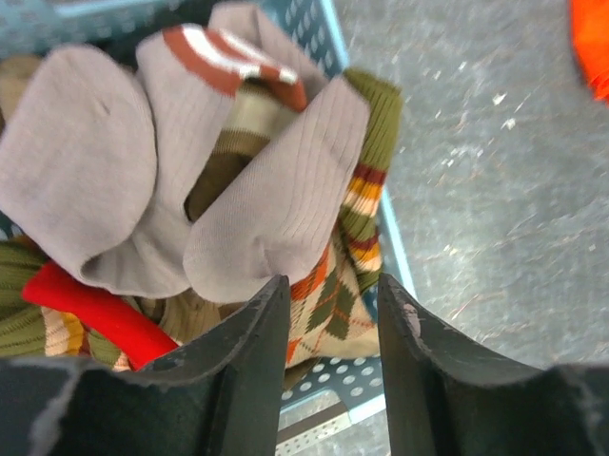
Prompt: What depth would a depth sensor at the camera report for point (x=565, y=137)? Answer in cm.
Response: Depth: 37.3 cm.

Prompt: How far is point (x=233, y=387) located from point (x=192, y=321)? Answer in cm.
Response: 18.0 cm

Prompt: distance from camera to point (x=367, y=113)? Answer in cm.
Response: Maybe 20.6 cm.

